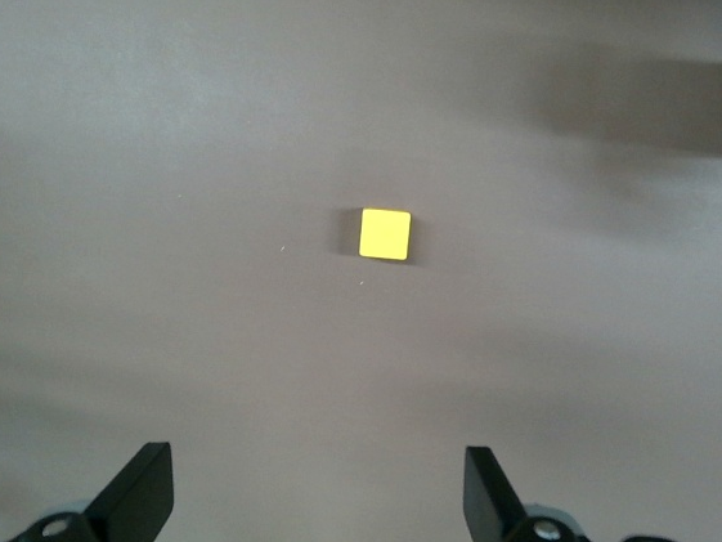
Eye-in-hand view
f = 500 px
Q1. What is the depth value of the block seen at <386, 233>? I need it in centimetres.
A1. Roughly 52 centimetres.

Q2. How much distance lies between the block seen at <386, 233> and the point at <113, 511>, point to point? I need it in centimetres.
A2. About 43 centimetres.

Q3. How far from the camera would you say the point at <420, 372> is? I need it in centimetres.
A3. Looks like 60 centimetres.

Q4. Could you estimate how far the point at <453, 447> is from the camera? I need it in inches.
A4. Close to 24 inches.

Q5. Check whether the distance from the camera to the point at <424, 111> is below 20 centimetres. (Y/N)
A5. N

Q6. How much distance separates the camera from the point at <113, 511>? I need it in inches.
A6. It's roughly 4 inches from the lens.

